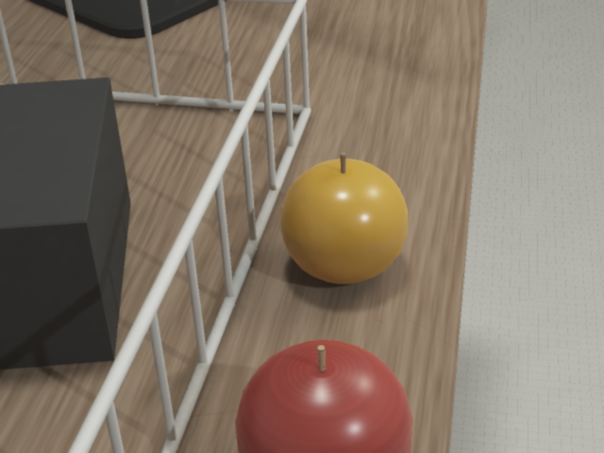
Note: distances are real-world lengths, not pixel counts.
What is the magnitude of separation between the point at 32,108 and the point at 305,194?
0.138 m

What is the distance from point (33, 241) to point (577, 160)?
152.5 centimetres

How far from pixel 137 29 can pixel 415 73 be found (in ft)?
0.659

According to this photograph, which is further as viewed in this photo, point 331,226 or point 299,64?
point 299,64

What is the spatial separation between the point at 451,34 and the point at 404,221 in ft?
0.895

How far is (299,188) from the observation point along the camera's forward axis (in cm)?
47.5

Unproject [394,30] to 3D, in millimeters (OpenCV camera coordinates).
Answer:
(65, -138, 718)

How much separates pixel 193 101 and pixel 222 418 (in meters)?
0.264

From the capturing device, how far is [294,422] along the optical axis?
1.153 ft

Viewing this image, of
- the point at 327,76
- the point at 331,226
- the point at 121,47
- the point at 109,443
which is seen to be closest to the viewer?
the point at 109,443

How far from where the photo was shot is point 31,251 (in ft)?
1.372

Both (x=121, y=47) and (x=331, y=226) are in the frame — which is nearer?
(x=331, y=226)

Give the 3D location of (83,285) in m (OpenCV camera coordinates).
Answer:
(-0.093, 0.025, 0.431)

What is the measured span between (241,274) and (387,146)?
145 mm

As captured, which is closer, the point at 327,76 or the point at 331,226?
the point at 331,226

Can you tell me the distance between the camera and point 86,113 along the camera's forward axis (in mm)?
481

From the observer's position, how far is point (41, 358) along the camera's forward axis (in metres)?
0.453

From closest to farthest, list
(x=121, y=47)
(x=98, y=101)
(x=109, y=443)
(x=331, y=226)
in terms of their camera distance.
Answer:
(x=109, y=443)
(x=331, y=226)
(x=98, y=101)
(x=121, y=47)

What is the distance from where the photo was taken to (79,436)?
1.043ft

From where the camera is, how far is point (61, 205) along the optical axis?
0.421 meters

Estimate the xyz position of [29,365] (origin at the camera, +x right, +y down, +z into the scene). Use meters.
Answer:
(-0.122, 0.062, 0.455)

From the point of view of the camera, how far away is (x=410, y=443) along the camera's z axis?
371 mm

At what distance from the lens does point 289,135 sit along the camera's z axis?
1.910ft
